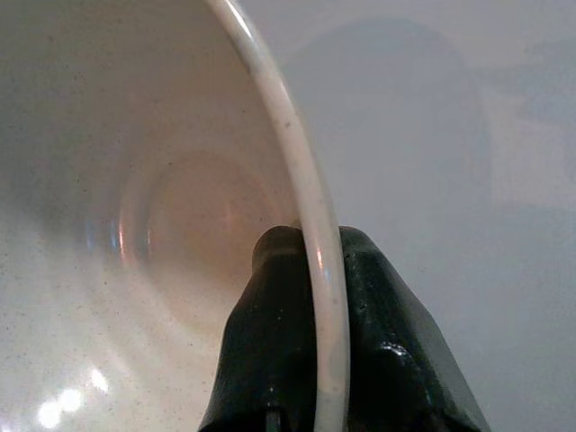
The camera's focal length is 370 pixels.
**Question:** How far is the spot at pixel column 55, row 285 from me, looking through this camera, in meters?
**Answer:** Estimated at 0.143 meters.

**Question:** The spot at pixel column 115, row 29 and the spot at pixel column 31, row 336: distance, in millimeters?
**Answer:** Just about 117 millimeters.

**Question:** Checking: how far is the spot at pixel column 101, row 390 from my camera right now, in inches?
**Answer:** The spot at pixel column 101, row 390 sits about 5.4 inches away.

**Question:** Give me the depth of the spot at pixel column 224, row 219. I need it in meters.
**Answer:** 0.122 meters or so.

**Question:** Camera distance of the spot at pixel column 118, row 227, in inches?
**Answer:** That's 5.5 inches.

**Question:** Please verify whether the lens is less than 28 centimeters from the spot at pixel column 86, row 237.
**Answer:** yes

